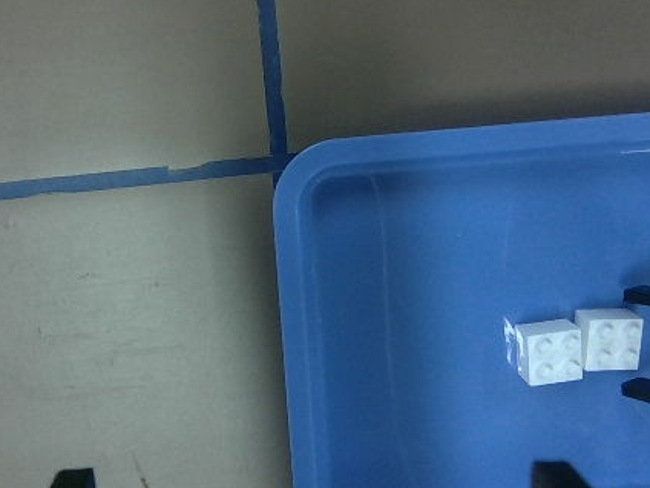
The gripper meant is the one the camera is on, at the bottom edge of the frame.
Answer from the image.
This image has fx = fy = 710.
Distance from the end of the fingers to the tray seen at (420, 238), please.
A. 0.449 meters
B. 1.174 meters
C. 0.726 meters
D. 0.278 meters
D
